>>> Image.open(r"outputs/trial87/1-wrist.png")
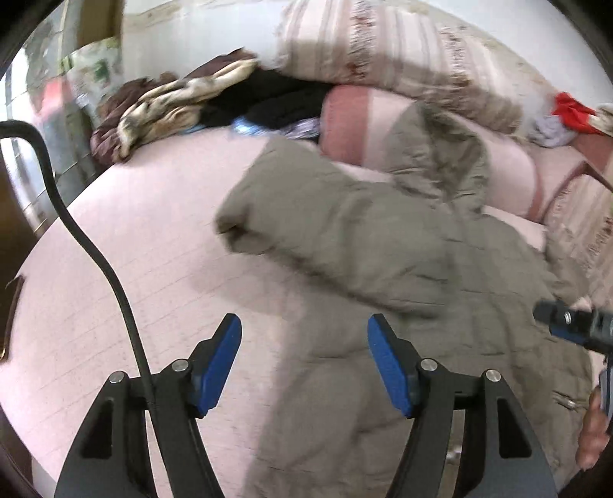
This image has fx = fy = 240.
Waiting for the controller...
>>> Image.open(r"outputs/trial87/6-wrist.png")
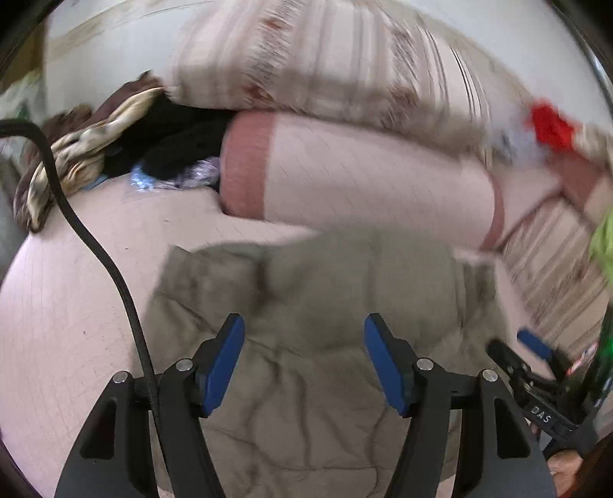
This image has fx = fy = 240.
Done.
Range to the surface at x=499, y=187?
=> The depth is 22.6 in.
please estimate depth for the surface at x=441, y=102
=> About 14.3 in.
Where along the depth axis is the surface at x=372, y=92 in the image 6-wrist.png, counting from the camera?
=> Looks like 14.6 in.
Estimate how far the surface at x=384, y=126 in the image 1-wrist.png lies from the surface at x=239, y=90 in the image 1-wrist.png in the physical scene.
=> Just about 16.4 in.
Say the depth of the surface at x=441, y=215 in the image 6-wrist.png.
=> Approximately 19.9 in.
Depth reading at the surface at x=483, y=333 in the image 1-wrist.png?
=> I'd estimate 7.6 in.
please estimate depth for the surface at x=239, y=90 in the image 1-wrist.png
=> 21.1 in or so.
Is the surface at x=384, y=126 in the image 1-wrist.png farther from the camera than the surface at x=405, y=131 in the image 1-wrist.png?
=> Yes.
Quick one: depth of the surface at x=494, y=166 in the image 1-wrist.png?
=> Its depth is about 18.8 in.
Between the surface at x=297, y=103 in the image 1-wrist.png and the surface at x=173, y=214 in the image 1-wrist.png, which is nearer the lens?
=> It looks like the surface at x=173, y=214 in the image 1-wrist.png is nearer.
